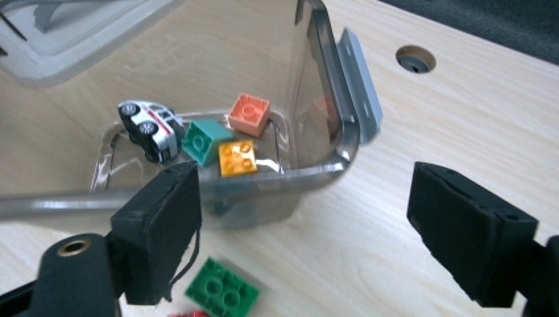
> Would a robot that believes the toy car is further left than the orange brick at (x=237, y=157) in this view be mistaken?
No
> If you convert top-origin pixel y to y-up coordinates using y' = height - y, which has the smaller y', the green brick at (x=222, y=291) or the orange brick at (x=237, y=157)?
The green brick
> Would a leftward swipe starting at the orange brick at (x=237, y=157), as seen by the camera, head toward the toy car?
Yes
